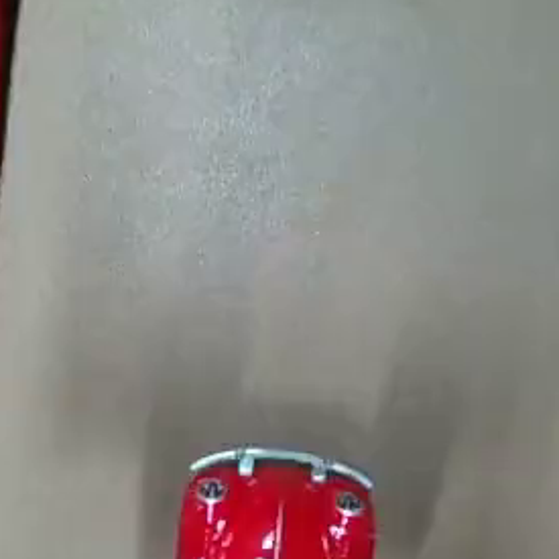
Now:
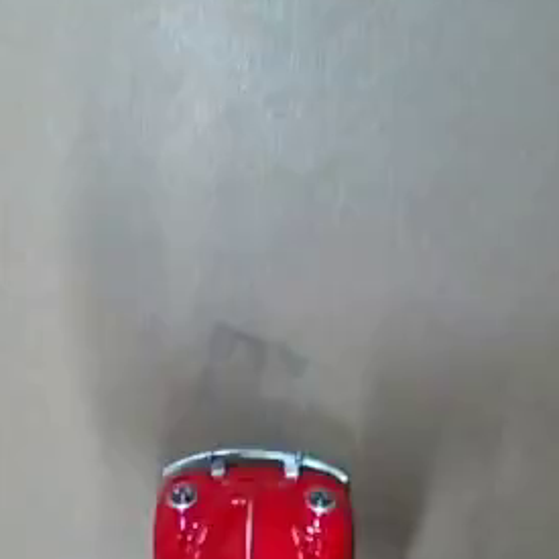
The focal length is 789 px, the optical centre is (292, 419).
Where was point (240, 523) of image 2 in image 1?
moved
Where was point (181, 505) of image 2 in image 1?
moved
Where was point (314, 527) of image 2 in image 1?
moved
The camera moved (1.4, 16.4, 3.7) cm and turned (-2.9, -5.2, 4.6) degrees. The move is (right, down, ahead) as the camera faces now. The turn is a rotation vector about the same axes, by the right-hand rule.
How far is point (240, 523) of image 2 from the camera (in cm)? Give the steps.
In image 1: it moved, so can't triangulate
Depth by eye ≈ 14.7 cm
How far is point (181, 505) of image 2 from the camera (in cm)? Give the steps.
In image 1: it moved, so can't triangulate
Depth by eye ≈ 15.4 cm
